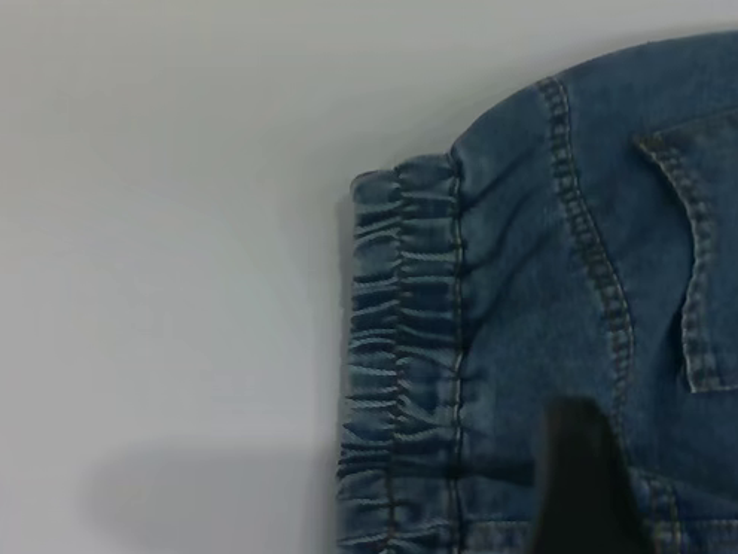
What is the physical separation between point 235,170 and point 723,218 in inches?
7.74

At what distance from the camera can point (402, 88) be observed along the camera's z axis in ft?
1.236

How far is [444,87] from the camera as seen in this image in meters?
0.379

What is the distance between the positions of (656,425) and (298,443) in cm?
13.4

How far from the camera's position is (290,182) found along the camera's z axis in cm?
35.9

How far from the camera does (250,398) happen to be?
0.334 metres

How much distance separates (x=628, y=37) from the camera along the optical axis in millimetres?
398

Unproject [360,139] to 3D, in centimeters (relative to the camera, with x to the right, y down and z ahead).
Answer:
(-0.3, -5.6, 36.8)

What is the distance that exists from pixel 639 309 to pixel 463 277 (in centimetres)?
6.9

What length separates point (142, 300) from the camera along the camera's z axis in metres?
0.340

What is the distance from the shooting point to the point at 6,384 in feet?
1.070

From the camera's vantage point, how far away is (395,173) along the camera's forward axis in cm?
33.4

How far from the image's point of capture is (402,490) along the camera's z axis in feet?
1.030

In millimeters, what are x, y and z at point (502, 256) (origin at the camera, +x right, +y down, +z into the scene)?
(50, -8, 342)

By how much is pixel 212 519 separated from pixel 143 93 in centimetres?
16.4

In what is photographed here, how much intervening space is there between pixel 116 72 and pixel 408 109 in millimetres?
116

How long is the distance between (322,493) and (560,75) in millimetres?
188

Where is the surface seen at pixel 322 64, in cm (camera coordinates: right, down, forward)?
(-1.9, -8.7, 37.5)
